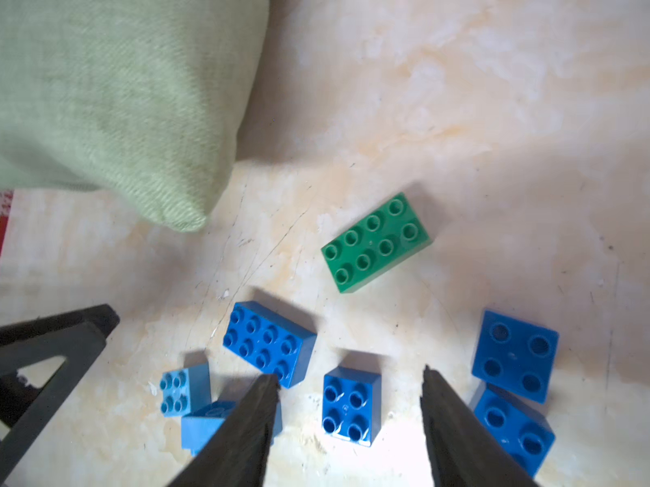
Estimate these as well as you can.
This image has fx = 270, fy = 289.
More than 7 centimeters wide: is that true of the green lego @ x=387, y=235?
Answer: No.
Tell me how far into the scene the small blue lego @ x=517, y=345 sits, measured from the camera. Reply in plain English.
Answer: The small blue lego @ x=517, y=345 sits about 13.0 centimeters away.
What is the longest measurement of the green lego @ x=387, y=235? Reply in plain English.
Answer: Estimated 6.2 centimeters.
